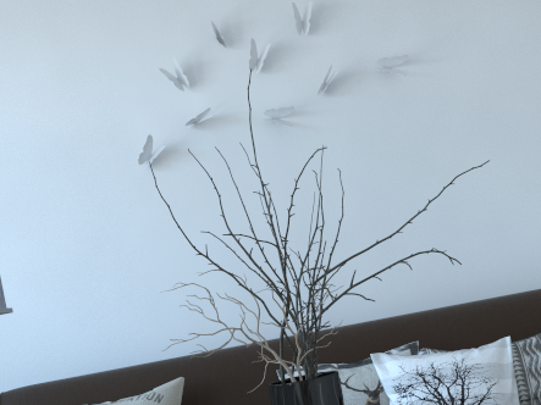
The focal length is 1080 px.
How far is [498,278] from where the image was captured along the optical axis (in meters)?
3.95

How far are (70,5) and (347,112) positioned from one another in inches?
42.6

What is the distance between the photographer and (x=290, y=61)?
13.2ft

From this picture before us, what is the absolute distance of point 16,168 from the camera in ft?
13.1

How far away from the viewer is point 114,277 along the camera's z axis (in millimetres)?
3965

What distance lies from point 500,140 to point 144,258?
53.8 inches

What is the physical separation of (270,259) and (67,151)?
84 cm

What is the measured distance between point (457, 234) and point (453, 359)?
69 cm

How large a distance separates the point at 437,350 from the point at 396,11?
4.18 ft

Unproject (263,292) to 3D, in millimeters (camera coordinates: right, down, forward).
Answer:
(-27, 329, 3953)

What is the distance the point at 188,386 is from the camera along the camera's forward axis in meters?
3.67

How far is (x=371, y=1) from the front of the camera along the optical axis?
159 inches

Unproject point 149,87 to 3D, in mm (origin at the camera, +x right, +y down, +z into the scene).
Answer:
(-440, -416, 4021)

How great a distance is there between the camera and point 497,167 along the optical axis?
3987mm

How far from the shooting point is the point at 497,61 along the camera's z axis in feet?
13.2

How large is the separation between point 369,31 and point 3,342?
176 cm

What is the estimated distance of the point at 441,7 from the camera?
13.2ft

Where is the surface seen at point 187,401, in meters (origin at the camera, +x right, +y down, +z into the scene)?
(-0.28, 0.68, 3.66)
